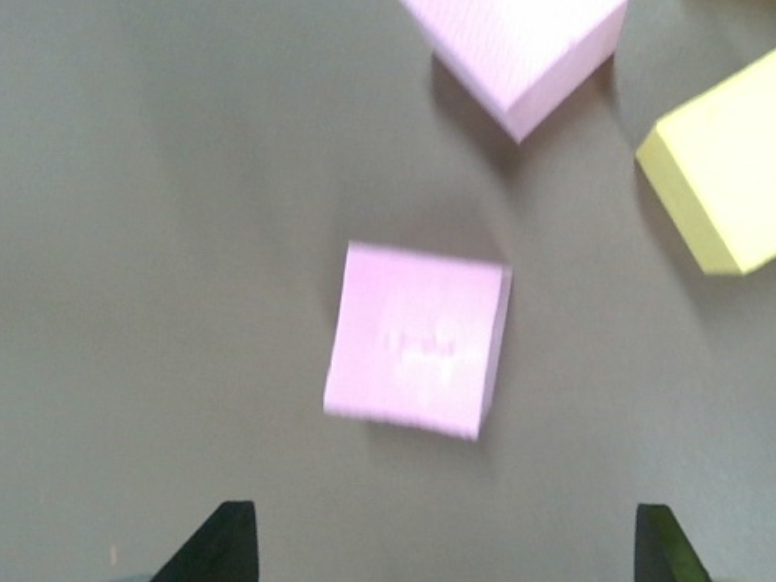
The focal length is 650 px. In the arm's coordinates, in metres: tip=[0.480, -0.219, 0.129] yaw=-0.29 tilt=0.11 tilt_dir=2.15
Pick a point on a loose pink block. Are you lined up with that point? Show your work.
Loose pink block: at (417, 342)
Spot straight below the gripper: (489, 426)
Offset right in the picture: about -0.022 m
Offset up in the picture: about 0.045 m
Picture right, in the arm's axes = (cos(yaw), sin(yaw)) = (cos(-0.29), sin(-0.29)) = (0.958, -0.286)
Picture up, in the arm's axes = (-sin(yaw), cos(yaw)) = (0.286, 0.958)
Move = offset right * picture right + offset up * picture up = -0.022 * (0.958, -0.286) + 0.045 * (0.286, 0.958) = (-0.008, 0.049) m
Goal = tip + move = (0.480, -0.219) + (-0.008, 0.049) = (0.472, -0.170) m
Distance to move = sqrt((-0.008)^2 + 0.049^2) = 0.050 m
Lined up (within 0.02 m)? 0.050 >= 0.02, so no
